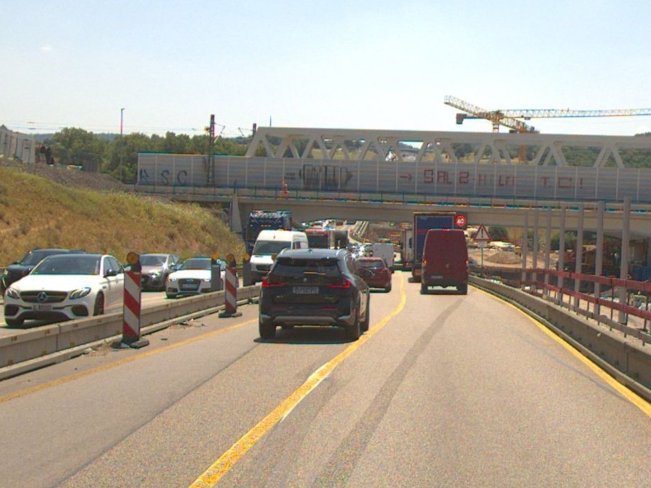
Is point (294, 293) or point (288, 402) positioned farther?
point (294, 293)

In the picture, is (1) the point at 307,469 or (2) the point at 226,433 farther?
(2) the point at 226,433

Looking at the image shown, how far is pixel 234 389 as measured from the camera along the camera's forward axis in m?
12.7

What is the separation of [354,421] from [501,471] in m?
2.51

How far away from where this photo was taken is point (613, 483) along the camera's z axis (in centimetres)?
746

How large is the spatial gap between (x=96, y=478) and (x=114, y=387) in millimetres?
5222

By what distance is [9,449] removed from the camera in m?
8.94

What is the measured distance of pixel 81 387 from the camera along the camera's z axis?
12.9 meters

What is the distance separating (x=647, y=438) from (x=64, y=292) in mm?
16728

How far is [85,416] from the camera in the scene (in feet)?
34.5

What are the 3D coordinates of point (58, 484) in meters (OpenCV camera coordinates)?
(-1.76, 1.52, 7.61)

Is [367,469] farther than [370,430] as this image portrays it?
No

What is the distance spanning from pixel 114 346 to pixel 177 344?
129cm

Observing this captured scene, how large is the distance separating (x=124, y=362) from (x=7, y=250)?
36566 millimetres

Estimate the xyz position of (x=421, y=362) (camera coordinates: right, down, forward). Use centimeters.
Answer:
(139, 164, 1612)

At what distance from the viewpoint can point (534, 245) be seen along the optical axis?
6602 cm

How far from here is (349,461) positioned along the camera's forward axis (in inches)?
327

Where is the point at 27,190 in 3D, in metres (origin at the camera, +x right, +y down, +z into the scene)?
(-16.35, -2.79, 63.52)

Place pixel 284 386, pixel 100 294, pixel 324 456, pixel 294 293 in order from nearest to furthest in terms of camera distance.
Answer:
pixel 324 456
pixel 284 386
pixel 294 293
pixel 100 294

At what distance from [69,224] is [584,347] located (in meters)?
48.7

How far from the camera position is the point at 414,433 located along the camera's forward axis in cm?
958

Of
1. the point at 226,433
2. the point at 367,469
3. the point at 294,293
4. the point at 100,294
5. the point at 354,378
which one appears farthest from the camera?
the point at 100,294

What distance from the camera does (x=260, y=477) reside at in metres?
7.59
